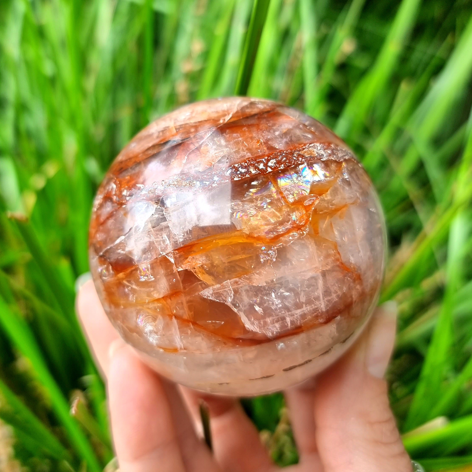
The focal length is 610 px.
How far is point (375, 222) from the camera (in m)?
0.13
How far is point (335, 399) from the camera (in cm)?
14.5
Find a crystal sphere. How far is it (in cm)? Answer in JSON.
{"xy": [238, 246], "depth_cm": 12.2}
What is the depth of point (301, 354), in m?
0.13
